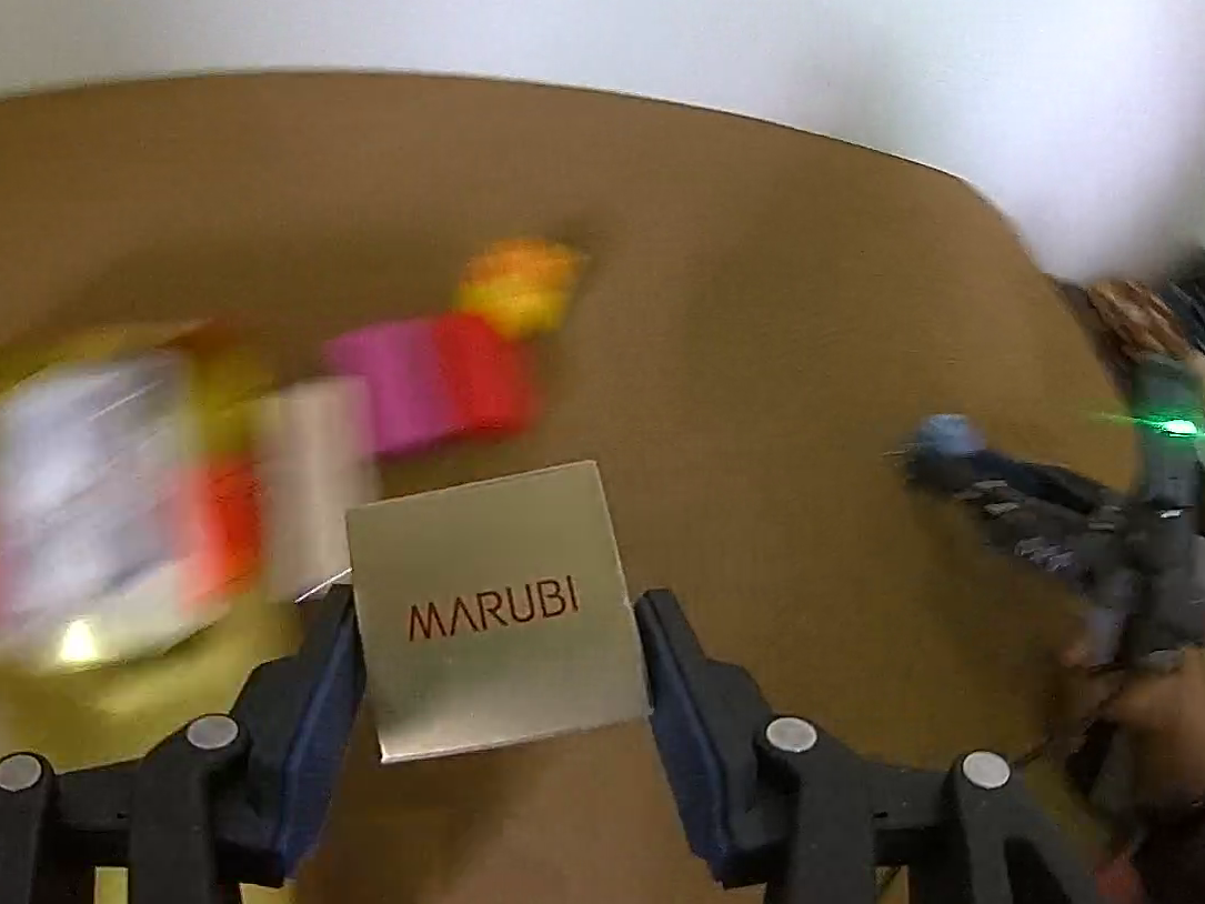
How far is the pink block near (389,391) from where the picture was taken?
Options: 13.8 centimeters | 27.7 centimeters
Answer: 27.7 centimeters
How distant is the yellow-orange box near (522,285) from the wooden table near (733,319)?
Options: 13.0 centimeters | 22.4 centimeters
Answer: 13.0 centimeters
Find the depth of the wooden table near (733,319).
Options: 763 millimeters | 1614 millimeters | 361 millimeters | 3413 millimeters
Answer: 361 millimeters
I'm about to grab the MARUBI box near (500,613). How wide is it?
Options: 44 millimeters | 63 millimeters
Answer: 44 millimeters
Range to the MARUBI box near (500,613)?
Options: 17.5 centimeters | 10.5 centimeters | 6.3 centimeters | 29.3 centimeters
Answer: 10.5 centimeters
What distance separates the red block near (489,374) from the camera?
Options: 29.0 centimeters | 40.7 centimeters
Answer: 29.0 centimeters
